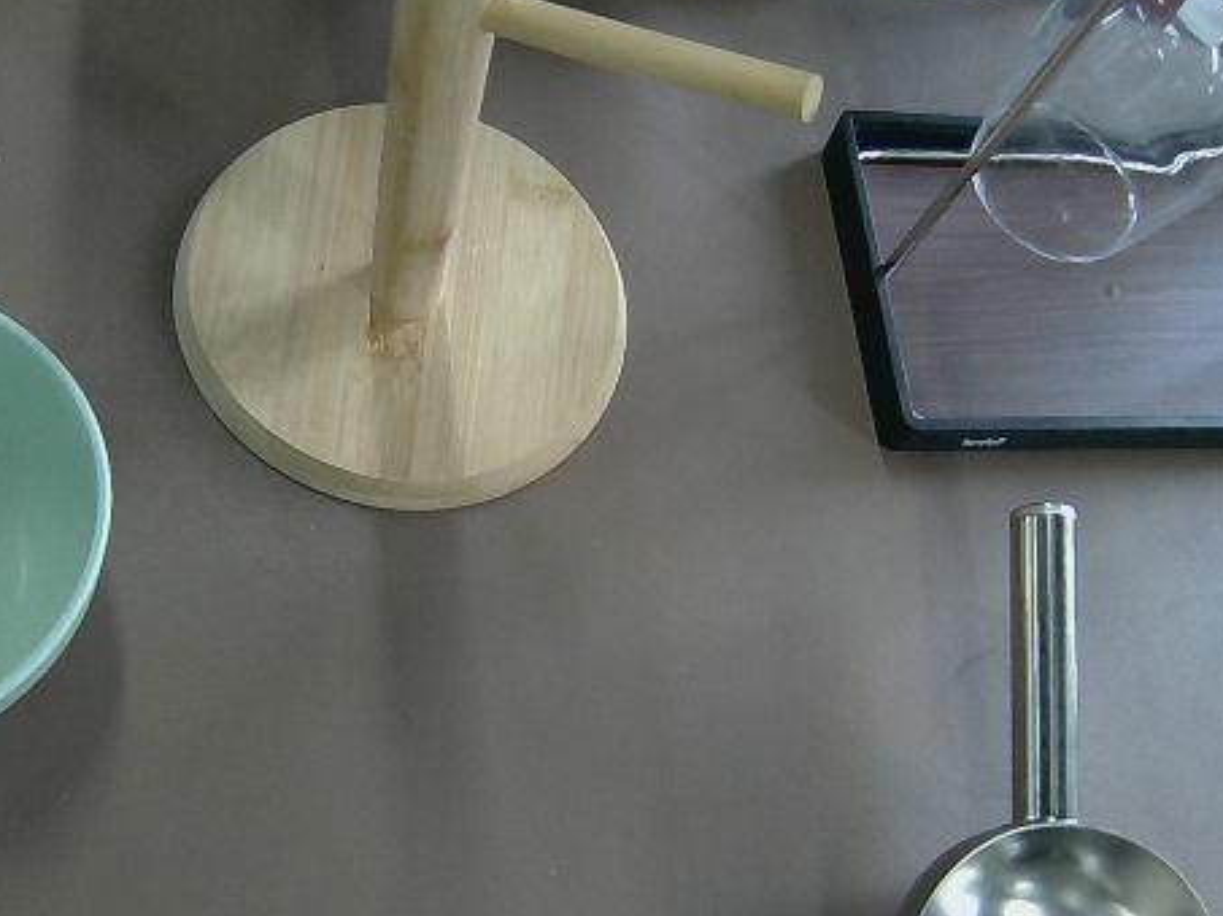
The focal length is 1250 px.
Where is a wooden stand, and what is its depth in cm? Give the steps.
Location: (400, 293)
Opposite edges: (318, 113), (626, 329)
Apparent size = sqrt((626 - 318)^2 + (329 - 113)^2) = 376 px
Actual size ≈ 12.9 cm
Distance = focal length * actual size / apparent size = 1250 * 12.9 / 376 = 42.9 cm
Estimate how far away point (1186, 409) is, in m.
0.454
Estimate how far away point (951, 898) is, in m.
0.346
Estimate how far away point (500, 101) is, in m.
0.455
